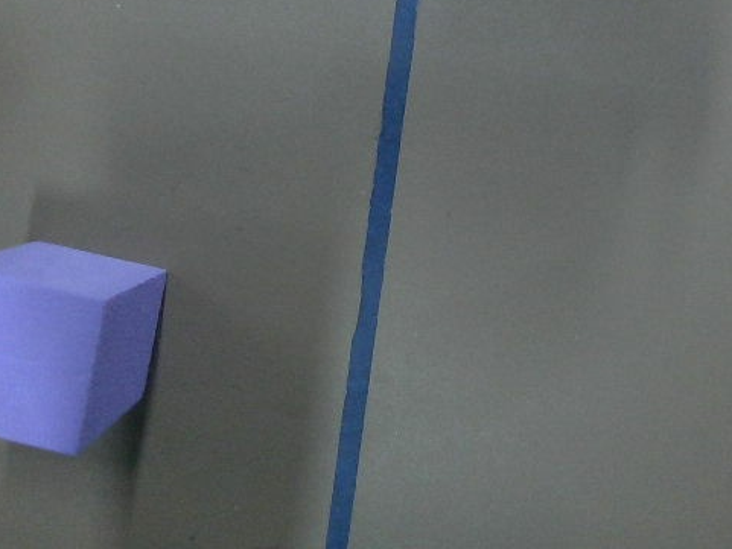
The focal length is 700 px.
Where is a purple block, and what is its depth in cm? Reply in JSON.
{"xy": [49, 324], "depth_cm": 25.7}
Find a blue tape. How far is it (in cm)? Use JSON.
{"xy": [390, 119], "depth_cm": 30.8}
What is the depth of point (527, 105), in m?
0.31
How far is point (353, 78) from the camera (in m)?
0.31
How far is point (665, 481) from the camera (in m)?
0.32
